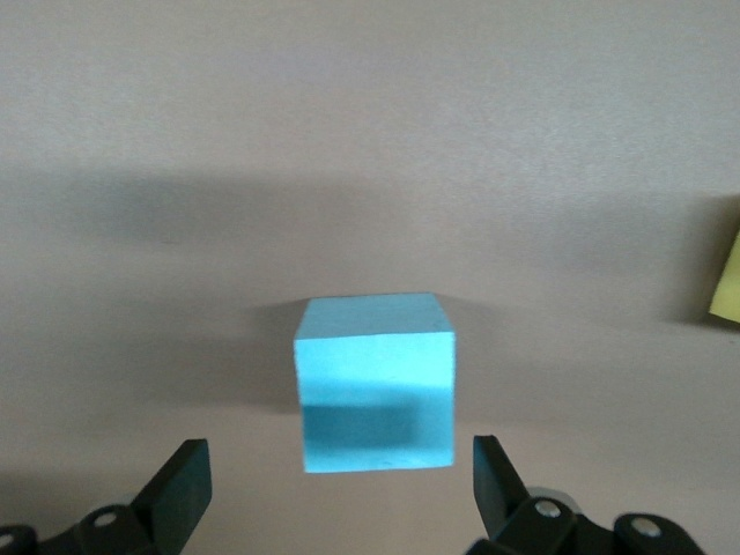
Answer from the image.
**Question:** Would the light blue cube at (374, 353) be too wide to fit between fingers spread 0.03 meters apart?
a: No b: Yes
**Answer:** b

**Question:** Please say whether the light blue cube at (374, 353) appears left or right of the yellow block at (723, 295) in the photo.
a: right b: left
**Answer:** b

